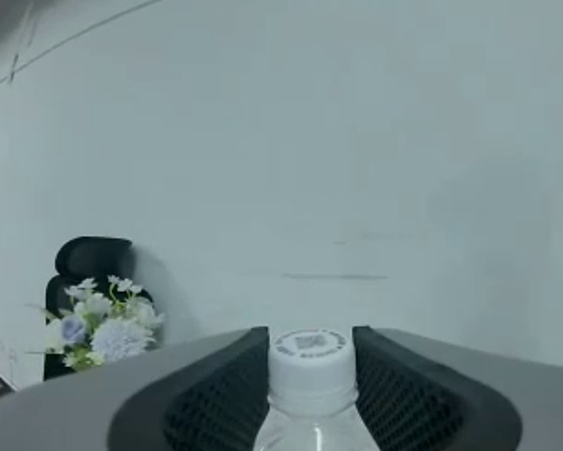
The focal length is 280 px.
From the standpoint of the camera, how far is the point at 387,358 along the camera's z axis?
78 millimetres

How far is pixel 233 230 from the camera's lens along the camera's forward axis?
84.7cm

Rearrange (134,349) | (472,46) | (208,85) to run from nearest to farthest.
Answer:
(134,349)
(472,46)
(208,85)

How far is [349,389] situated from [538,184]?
85.7 cm

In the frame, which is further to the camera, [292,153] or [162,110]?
[162,110]

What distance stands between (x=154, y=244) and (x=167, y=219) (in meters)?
0.11

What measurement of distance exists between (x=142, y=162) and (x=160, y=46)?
478 mm

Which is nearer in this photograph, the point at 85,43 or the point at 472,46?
the point at 472,46

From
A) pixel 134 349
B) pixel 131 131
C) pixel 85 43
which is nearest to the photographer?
pixel 134 349

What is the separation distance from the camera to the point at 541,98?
1.829 ft

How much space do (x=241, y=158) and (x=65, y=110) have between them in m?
1.06

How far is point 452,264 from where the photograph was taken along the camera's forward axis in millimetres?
661

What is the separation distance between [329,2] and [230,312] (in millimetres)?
1064

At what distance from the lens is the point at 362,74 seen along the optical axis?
2.349 ft

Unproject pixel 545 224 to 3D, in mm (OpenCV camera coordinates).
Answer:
(726, 18, 577)

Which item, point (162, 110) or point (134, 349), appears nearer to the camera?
point (134, 349)

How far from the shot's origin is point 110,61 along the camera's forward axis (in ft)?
3.38

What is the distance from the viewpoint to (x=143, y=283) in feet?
3.17

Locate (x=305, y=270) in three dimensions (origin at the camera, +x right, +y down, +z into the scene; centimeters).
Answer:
(6.6, 12.8, 78.2)

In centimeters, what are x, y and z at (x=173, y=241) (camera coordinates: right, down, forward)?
(-36.5, 5.6, 91.9)

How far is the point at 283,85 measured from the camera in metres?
0.79

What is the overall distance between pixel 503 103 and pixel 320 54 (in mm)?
575

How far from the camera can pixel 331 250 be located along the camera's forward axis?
0.76 metres
